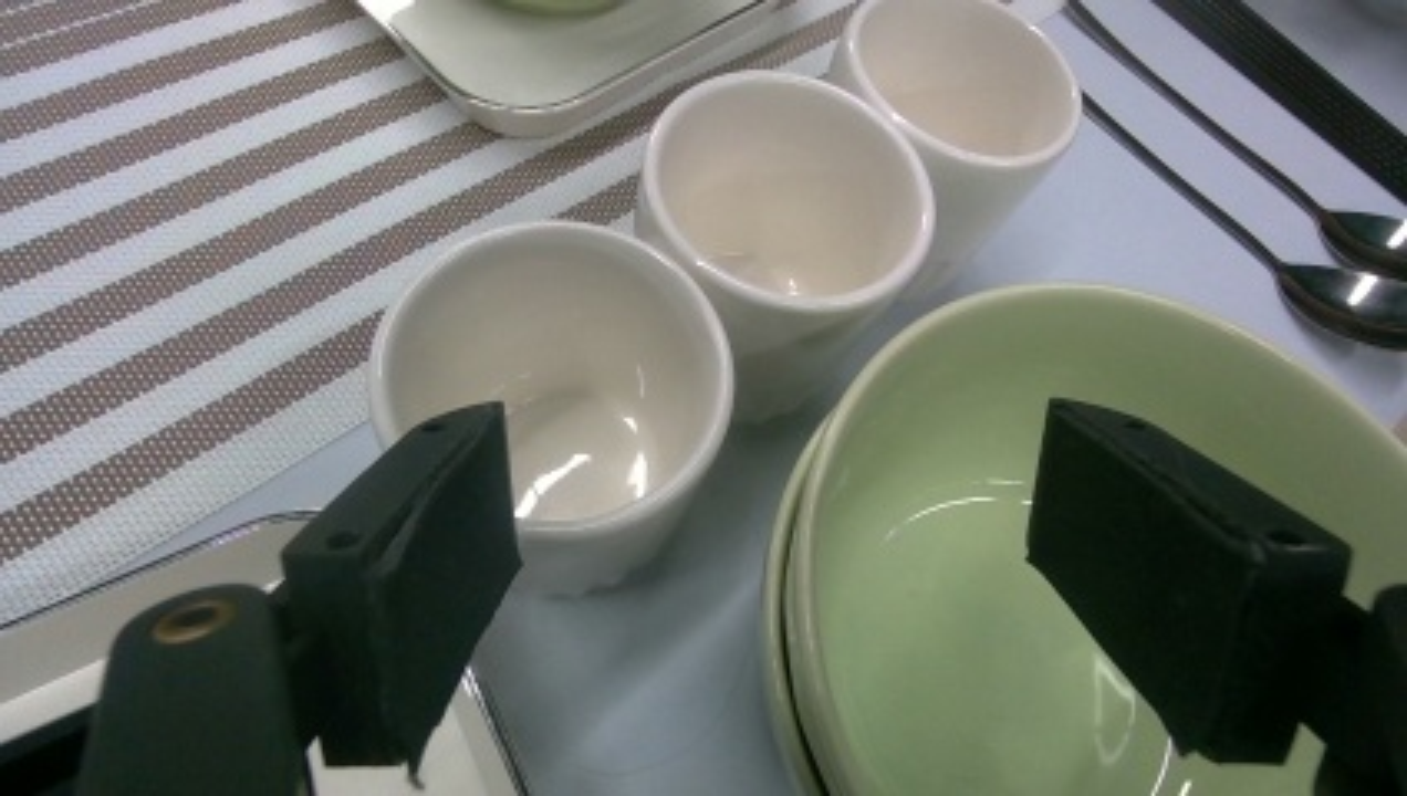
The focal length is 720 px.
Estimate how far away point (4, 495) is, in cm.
16.3
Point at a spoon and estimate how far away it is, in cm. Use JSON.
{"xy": [1365, 237], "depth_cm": 27.3}
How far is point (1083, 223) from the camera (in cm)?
25.8
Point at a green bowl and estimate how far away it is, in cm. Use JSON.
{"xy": [963, 698], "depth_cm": 15.7}
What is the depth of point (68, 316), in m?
0.182
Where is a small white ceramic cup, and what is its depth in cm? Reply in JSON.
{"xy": [784, 207], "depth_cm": 19.6}
